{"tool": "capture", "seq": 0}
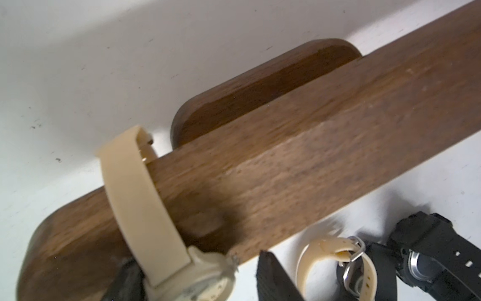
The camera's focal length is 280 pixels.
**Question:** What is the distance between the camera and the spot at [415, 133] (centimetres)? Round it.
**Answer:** 11

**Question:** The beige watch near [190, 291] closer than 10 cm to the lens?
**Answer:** Yep.

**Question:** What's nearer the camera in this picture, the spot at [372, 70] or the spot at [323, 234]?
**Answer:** spot at [372, 70]

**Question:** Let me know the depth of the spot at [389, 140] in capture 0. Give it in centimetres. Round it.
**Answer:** 11

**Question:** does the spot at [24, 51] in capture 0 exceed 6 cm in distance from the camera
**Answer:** Yep.

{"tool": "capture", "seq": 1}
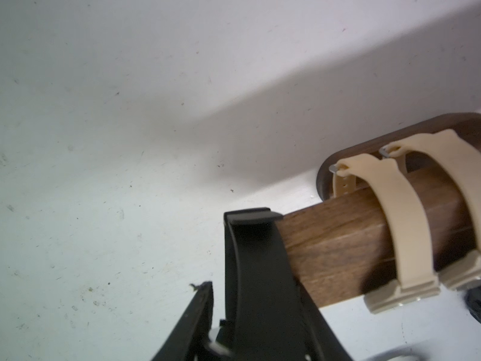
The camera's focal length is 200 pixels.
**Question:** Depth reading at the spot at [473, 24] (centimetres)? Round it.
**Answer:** 13

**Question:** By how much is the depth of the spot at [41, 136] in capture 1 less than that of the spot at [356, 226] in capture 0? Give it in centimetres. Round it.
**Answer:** 7

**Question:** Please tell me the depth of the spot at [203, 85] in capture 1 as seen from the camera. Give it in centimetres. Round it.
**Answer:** 15

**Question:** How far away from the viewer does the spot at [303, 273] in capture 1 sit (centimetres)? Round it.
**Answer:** 9

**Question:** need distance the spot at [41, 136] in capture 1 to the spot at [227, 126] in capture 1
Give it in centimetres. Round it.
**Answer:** 14

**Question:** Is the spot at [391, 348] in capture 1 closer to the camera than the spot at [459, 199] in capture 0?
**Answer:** Yep.

